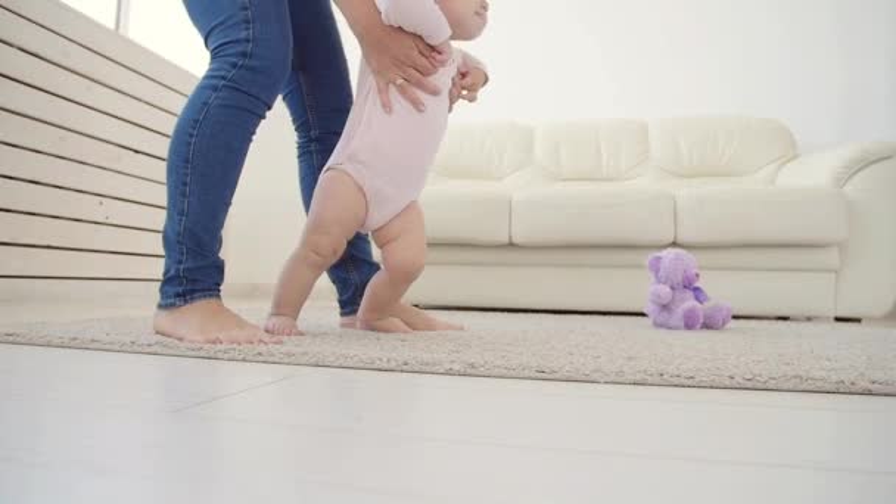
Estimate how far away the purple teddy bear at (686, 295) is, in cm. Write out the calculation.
Endpoints: (645, 308), (730, 309)
Physical size ~ 21.5 cm
Size in the image = sqrt((730 - 645)**2 + (309 - 308)**2) = 85 px
Focal length ~ 640 px
Distance = focal length * physical size / size in the image = 640 * 21.5 / 85 = 161.9 cm
